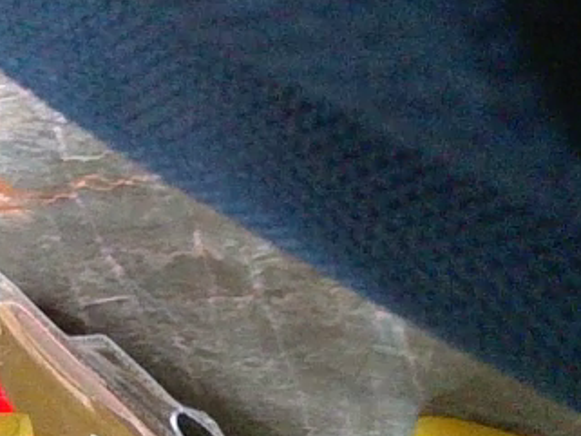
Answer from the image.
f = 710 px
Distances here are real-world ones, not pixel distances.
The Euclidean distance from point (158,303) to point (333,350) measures one inch.
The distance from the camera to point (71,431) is four inches.
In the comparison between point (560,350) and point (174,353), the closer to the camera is point (560,350).
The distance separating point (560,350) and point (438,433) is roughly one inch.
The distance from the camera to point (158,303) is four inches.
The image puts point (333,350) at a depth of four inches.
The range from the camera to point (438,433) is three inches.
